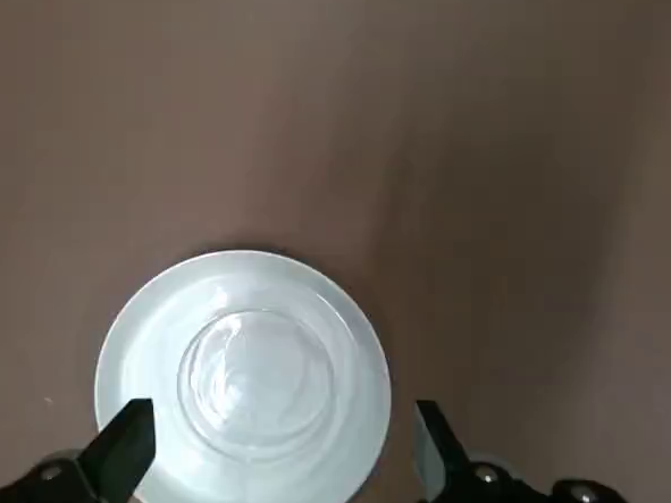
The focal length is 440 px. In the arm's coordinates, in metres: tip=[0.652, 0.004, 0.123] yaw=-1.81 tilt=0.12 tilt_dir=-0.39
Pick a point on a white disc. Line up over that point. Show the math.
White disc: pixel (258, 360)
Going straight down, the gripper lands at: (296, 342)
Offset right in the picture ≈ -0.024 m
Offset up in the picture ≈ -0.011 m
Picture right, in the arm's axes = (cos(yaw), sin(yaw)) = (cos(-1.81), sin(-1.81)) = (-0.237, -0.972)
Picture up, in the arm's axes = (-sin(yaw), cos(yaw)) = (0.972, -0.237)
Move = offset right × picture right + offset up × picture up = -0.024 × (-0.237, -0.972) + (-0.011) × (0.972, -0.237) = (-0.005, 0.026) m
New position = tip + move = (0.652, 0.004) + (-0.005, 0.026) = (0.647, 0.030) m
Distance to move = √((-0.005)² + 0.026²) = 0.026 m
Lined up already (within 0.02 m)? 0.026 ≥ 0.02, so no
